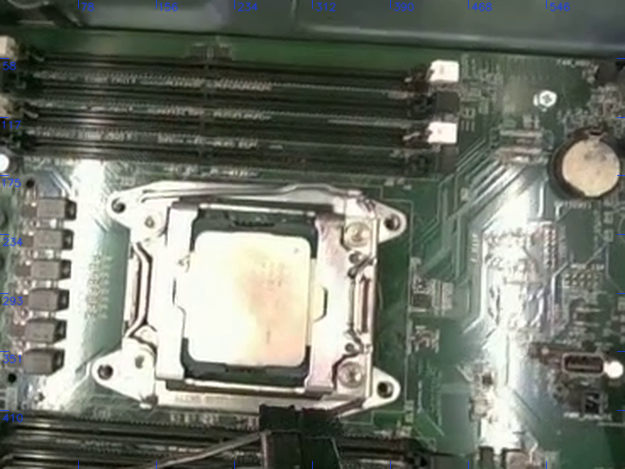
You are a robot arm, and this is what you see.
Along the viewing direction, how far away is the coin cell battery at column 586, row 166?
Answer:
23.7 centimetres
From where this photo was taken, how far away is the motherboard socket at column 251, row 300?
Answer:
22.6 centimetres
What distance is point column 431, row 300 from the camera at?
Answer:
23.8 centimetres
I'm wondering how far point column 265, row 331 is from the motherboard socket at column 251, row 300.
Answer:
1.1 centimetres
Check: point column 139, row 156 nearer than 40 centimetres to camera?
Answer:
yep
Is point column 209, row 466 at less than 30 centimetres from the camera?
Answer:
yep
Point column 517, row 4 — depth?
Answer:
20.4 centimetres
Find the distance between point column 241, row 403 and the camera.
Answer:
23.1 centimetres
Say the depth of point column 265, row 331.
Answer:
22.6 centimetres
